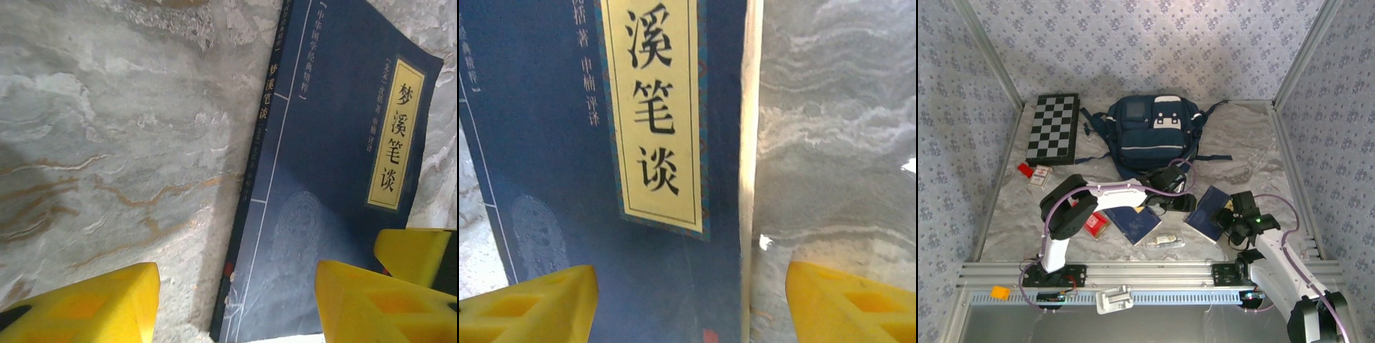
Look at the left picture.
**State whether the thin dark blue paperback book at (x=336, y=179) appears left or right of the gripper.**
Right.

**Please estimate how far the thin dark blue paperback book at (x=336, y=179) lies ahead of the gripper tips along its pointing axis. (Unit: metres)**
Looks like 0.070m.

